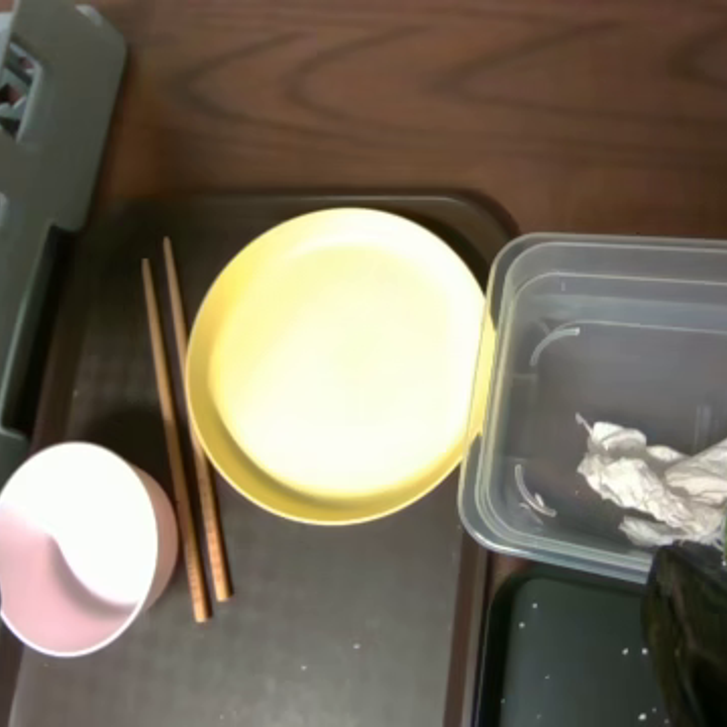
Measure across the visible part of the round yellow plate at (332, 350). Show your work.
Actual size ~ 18.9 cm
Edge pixels: (306, 522), (355, 208)
Size in the image = sqrt((355 - 306)**2 + (522 - 208)**2) = 318 px
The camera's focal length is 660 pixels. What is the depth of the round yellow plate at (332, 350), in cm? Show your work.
Distance from the camera = focal length * actual size / size in the image = 660 * 18.9 / 318 = 39.2 cm
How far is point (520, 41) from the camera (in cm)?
40.6
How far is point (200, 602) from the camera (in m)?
0.390
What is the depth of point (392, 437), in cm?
37.7
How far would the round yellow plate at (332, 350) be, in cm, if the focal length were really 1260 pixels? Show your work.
Distance from the camera = focal length * actual size / size in the image = 1260 * 18.9 / 318 = 74.9 cm
